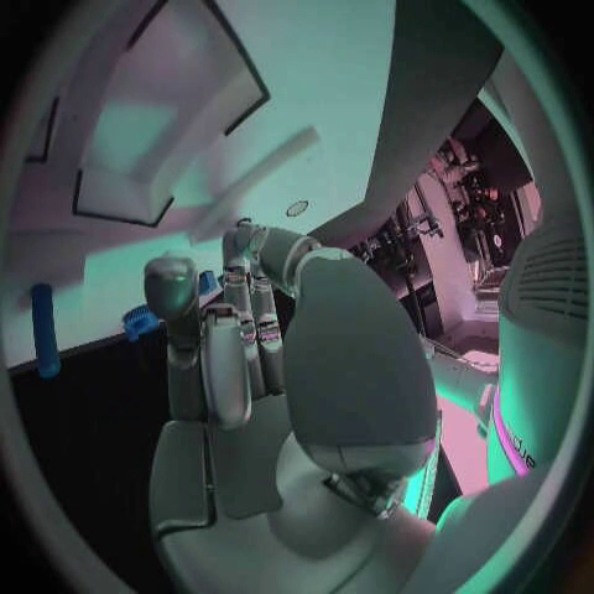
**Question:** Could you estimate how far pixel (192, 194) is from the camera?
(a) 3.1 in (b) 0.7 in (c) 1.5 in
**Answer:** a

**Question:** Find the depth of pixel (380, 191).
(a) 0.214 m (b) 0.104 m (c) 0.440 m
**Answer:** a

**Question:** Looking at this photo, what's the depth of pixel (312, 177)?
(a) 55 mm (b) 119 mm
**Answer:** b

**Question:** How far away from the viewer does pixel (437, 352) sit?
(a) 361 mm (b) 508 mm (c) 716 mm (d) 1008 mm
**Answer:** a

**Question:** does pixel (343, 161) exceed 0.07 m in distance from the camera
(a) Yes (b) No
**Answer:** a

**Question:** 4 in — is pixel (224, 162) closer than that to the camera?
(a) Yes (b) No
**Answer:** a

